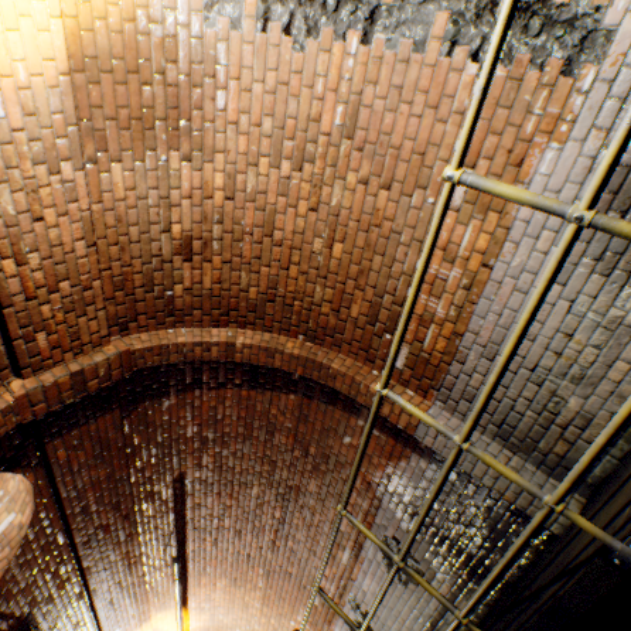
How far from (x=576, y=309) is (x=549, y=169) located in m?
0.93

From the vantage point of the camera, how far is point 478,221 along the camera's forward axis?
3435 mm

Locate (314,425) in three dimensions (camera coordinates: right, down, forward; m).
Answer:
(-0.04, 1.30, 5.33)

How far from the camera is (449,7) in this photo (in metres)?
3.02

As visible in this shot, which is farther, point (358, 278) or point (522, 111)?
point (358, 278)

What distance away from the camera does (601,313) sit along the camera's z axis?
3168mm

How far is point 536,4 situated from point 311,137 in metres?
1.59

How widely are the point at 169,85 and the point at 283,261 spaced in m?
1.73

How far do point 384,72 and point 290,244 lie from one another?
1.53m

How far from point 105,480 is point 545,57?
18.2 ft

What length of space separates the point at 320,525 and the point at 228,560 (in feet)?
7.96

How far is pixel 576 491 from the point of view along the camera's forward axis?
12.2 feet

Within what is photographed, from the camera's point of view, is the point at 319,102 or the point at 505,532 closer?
the point at 319,102

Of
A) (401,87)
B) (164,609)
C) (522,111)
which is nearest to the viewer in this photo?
(522,111)

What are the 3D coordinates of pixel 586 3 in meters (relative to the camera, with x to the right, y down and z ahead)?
(1.42, -1.66, 2.68)

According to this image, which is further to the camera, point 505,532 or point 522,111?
point 505,532

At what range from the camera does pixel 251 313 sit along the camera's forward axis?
4640 millimetres

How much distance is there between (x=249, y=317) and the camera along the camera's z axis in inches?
184

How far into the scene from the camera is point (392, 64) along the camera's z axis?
329cm

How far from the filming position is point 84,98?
3.10m

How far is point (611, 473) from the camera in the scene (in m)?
3.40

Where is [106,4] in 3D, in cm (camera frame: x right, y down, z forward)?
(-139, -205, 291)

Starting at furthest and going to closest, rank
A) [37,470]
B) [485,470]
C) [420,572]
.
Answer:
[420,572], [37,470], [485,470]
